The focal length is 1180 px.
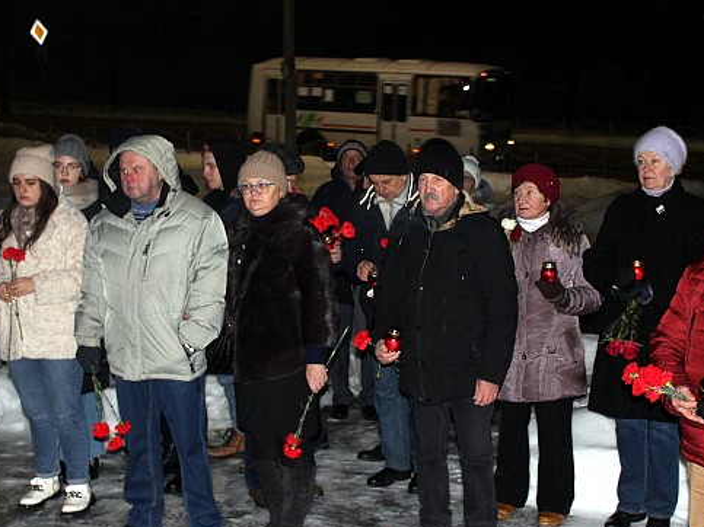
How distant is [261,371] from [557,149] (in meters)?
30.7

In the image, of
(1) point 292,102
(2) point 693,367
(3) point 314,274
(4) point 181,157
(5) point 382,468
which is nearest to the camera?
(2) point 693,367

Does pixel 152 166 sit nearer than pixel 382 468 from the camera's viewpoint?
Yes

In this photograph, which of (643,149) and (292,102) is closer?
(643,149)

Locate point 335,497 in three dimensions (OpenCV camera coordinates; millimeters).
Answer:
(-99, 1448, 7290)

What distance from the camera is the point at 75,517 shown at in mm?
6917

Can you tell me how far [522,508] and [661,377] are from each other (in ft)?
8.09

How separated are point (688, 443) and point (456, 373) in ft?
4.65

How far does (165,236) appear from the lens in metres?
6.14

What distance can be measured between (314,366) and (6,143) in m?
25.8

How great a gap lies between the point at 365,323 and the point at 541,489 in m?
2.66

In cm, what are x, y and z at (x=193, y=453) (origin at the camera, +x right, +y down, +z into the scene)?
(-85, 102, 635)

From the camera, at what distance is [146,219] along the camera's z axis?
6.23 meters

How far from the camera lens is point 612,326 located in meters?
6.58

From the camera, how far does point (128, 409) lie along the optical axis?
637cm

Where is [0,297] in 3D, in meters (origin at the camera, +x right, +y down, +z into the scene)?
(-2.04, 0.20, 6.89)

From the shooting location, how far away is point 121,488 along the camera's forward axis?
7.40 metres

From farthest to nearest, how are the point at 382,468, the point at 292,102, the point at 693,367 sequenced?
the point at 292,102
the point at 382,468
the point at 693,367

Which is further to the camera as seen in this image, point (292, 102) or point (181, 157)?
point (181, 157)

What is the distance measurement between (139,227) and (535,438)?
9.85 feet

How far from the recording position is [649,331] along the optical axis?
653cm

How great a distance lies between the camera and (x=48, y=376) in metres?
6.95

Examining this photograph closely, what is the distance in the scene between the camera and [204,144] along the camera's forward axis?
27.7 feet
